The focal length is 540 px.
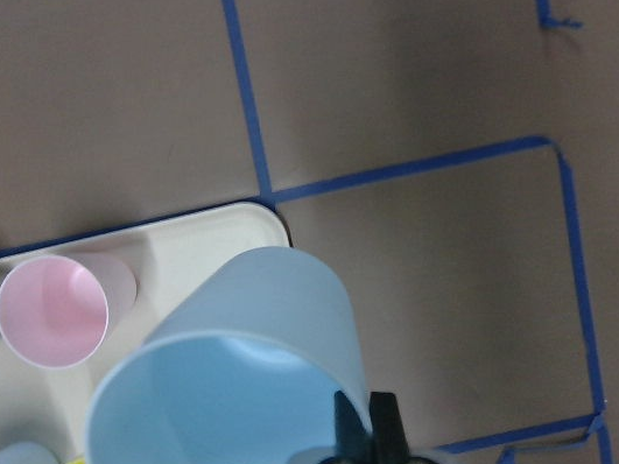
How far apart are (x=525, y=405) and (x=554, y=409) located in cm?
2.5

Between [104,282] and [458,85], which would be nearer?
[104,282]

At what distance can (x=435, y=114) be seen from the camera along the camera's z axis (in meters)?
0.429

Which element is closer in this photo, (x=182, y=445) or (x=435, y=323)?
(x=182, y=445)

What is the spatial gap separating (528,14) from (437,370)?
0.296 metres

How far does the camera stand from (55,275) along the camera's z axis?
0.418 metres

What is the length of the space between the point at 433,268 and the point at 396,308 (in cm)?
4.4

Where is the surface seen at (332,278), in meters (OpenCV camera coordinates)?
(0.009, 0.017, 0.200)

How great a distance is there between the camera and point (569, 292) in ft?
1.442

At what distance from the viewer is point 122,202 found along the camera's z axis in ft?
1.462

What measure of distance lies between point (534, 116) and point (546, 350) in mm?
194

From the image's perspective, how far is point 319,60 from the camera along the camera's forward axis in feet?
1.402

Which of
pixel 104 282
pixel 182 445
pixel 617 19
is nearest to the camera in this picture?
pixel 182 445

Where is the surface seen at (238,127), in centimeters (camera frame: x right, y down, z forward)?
(-5.7, -8.4, 43.6)

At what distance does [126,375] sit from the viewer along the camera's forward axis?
15.6 cm

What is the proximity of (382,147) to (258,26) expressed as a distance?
0.137 meters

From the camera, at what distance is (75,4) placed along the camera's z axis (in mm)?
429

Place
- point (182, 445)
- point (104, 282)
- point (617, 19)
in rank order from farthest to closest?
point (617, 19) → point (104, 282) → point (182, 445)

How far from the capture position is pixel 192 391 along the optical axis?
0.190 m

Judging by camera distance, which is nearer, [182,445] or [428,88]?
[182,445]

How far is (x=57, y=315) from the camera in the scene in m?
0.420

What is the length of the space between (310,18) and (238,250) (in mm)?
193

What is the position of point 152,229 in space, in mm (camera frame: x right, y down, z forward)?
(-128, -2, 445)
